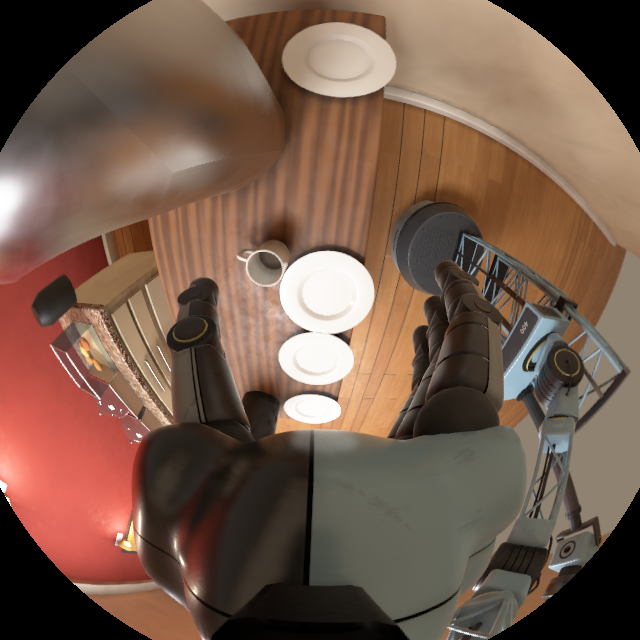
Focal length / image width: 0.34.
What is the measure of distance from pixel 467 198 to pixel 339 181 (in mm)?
1291

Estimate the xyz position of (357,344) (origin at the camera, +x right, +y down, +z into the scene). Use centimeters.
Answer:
(32.8, 21.4, 187.4)

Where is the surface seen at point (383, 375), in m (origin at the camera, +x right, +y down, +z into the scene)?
(0.648, 0.566, 2.109)

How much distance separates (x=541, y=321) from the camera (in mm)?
345

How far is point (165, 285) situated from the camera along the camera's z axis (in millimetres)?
601

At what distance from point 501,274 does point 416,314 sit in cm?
93.0

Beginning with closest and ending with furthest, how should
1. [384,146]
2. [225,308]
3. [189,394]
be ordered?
1. [189,394]
2. [225,308]
3. [384,146]

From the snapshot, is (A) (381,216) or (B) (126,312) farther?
(A) (381,216)

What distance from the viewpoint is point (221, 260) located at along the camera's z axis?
55.4cm

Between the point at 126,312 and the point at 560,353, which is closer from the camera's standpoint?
the point at 560,353

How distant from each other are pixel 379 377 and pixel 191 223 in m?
2.088

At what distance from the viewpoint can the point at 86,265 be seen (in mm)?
1065

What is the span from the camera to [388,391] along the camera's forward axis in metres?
2.270

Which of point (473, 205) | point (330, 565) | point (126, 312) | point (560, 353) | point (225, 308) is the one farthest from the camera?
point (473, 205)

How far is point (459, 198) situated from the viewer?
1.109m

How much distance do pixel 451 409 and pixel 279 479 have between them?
0.041 metres

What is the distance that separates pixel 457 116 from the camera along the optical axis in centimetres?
71.5

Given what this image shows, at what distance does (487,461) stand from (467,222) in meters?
1.347

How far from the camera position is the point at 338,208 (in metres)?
0.470

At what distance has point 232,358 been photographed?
0.779 m

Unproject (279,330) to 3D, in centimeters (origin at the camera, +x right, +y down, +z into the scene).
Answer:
(-13.0, 3.4, 68.9)

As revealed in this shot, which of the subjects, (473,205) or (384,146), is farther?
(473,205)

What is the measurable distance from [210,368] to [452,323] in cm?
10.3
